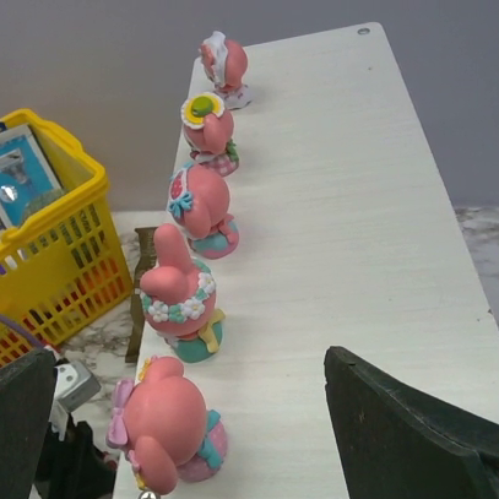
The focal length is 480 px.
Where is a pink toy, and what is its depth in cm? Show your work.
Location: (172, 440)
Edge pixels: (126, 456), (204, 401)
Span in pixels = √((204 − 126)² + (456 − 401)²) = 95 px
Physical span ≈ 4.0 cm
Depth = focal length × physical span / span in pixels = 480 × 4.0 / 95 = 20.2 cm
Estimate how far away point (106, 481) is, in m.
0.543
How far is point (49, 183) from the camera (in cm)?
80.7
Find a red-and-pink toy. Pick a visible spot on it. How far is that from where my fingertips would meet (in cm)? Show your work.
Where the fingertips would meet: at (187, 360), depth ≈ 14.9 cm
Red-and-pink toy: at (223, 58), depth ≈ 40.6 cm
Forward = object depth − fingertip depth = 40.6 − 14.9 = 25.7 cm
Right of the fingertips ≈ 2.0 cm
Down from the fingertips ≈ -22.2 cm
Straight-line distance = √(forward² + right² + down²) = √(25.7² + 2.0² + (-22.2)²) = 34.0 cm
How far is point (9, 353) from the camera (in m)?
0.712
